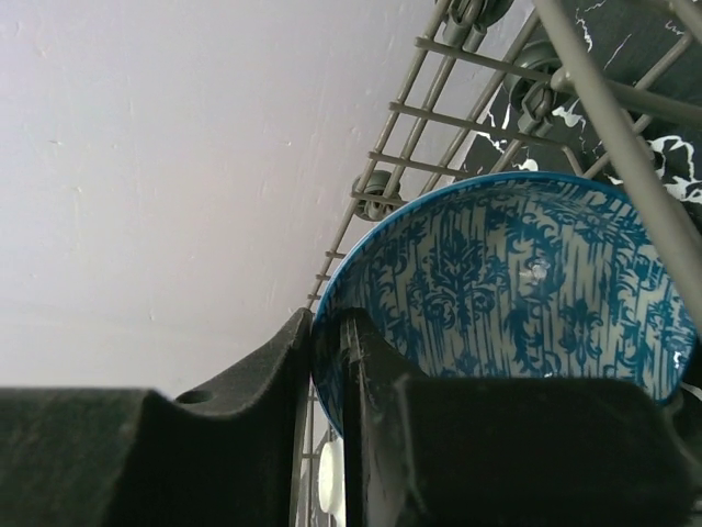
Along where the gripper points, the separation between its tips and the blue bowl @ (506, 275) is 0.028 m.
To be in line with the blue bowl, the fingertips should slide 0.073 m to the right.
